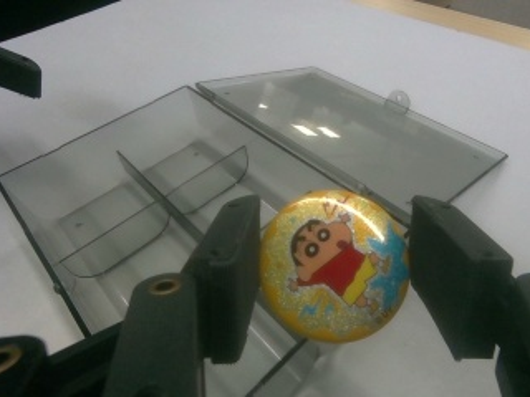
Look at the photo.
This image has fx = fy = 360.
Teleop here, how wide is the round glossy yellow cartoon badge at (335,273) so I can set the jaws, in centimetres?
about 3.6 cm
